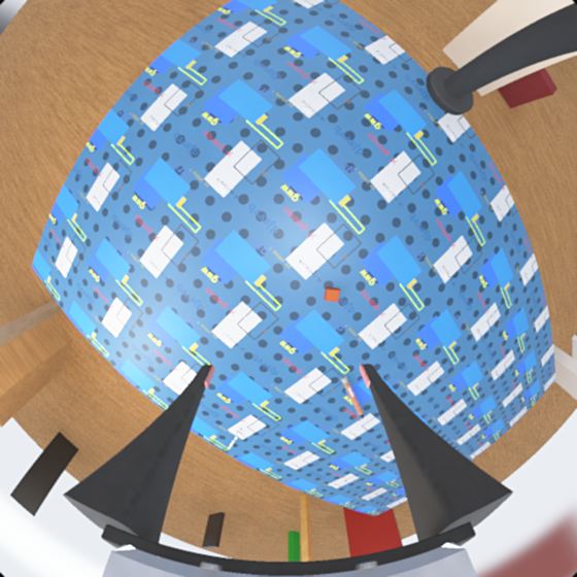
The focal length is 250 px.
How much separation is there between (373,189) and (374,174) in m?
0.02

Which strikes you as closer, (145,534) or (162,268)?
(145,534)

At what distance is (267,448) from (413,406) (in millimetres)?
330

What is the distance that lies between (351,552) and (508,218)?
239.5cm

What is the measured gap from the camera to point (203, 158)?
1.033 feet

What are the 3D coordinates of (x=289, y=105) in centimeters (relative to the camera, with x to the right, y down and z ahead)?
(0.1, -26.0, 29.3)

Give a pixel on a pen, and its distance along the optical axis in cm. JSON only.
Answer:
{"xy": [351, 396], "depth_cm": 41.8}

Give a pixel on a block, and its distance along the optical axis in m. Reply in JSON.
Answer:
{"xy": [332, 294], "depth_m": 0.362}

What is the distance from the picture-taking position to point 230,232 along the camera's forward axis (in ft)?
1.14

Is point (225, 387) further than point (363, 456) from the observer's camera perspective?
No

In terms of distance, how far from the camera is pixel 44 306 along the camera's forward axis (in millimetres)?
981

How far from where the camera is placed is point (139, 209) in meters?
0.34

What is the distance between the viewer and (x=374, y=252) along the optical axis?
1.163 feet

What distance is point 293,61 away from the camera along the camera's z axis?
0.880ft

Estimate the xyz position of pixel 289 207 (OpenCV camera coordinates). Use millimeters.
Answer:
(1, -112, 337)

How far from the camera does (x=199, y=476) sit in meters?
1.56

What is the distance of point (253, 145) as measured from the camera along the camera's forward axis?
311 millimetres

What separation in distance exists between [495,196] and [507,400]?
0.55m

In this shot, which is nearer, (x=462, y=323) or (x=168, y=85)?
(x=168, y=85)
